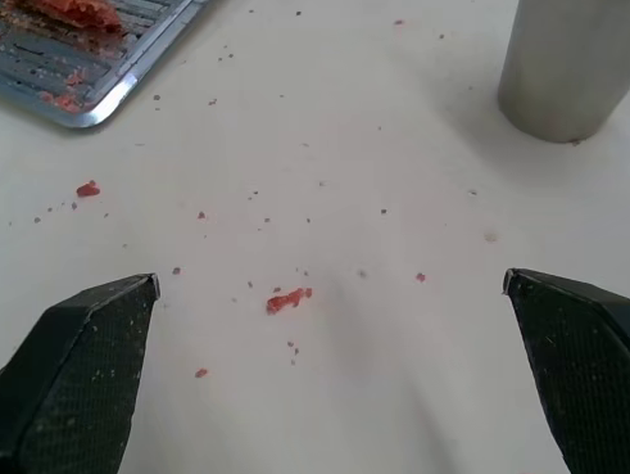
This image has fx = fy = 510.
the spot at pixel (468, 174) distance from lens: 20 cm
deeper object, the spot at pixel (204, 0) vs the spot at pixel (225, 266): The spot at pixel (204, 0)
range to the spot at pixel (220, 283): 18 cm
depth to the spot at pixel (213, 441): 15 cm
measured depth of the spot at pixel (108, 98): 23 cm
lens-to-spot at pixel (257, 61) distance: 24 cm
the spot at pixel (225, 266)–the spot at pixel (108, 98) distance: 10 cm
